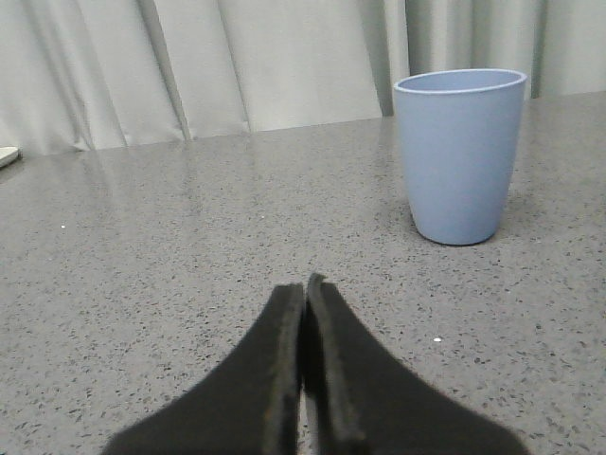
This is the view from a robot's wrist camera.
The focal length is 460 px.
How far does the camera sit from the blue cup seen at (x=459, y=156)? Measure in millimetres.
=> 275
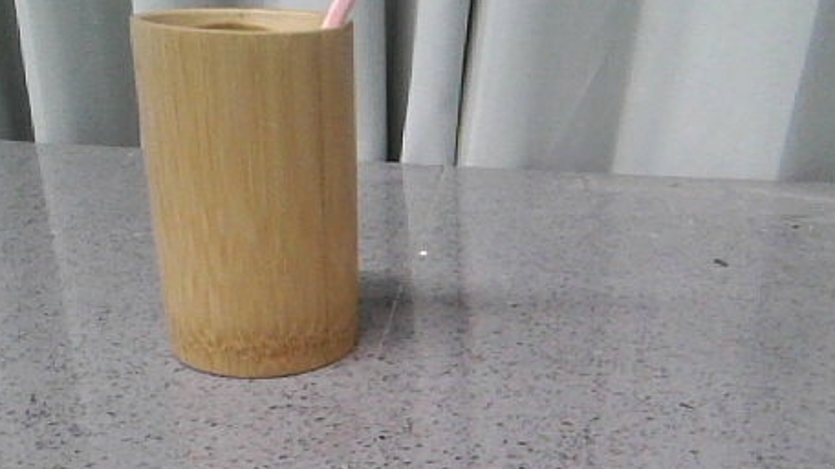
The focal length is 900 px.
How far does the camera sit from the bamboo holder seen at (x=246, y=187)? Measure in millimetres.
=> 317
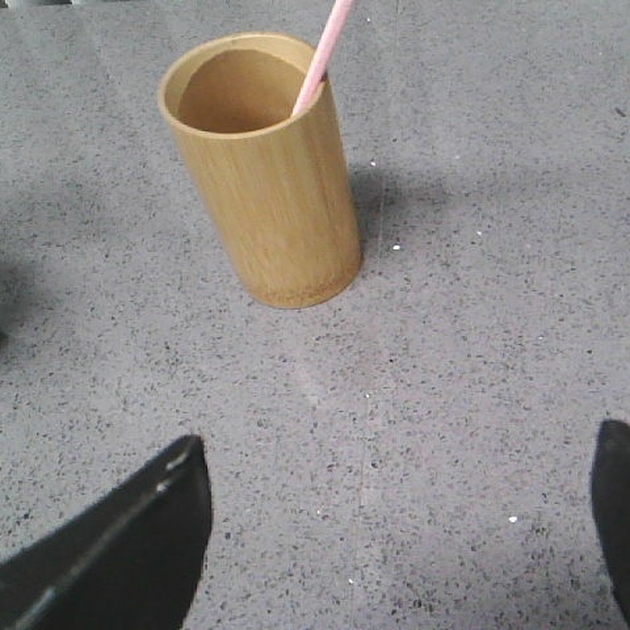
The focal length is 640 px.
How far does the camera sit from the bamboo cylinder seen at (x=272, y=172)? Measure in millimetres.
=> 296
